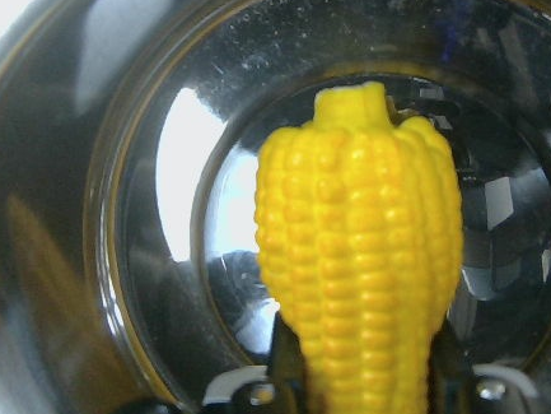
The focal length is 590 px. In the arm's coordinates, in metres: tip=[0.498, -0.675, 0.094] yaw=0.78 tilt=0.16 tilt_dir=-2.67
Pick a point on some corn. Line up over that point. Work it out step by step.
Corn: pixel (359, 236)
Going straight down, the gripper lands at: (359, 342)
Gap right in the image ~ 0.003 m
Gap up in the image ~ 0.036 m
Image right, in the arm's axes = (cos(yaw), sin(yaw)) = (cos(0.78), sin(0.78)) = (0.711, 0.703)
Image up, in the arm's axes = (-sin(yaw), cos(yaw)) = (-0.703, 0.711)
Move = gap right * image right + gap up * image up = 0.003 * (0.711, 0.703) + 0.036 * (-0.703, 0.711) = (-0.023, 0.028) m
Target = tip + move = (0.498, -0.675) + (-0.023, 0.028) = (0.475, -0.647) m
Distance to move = sqrt((-0.023)**2 + 0.028**2) = 0.036 m
Lined up before moving (within 0.02 m)? 0.036 >= 0.02, so no
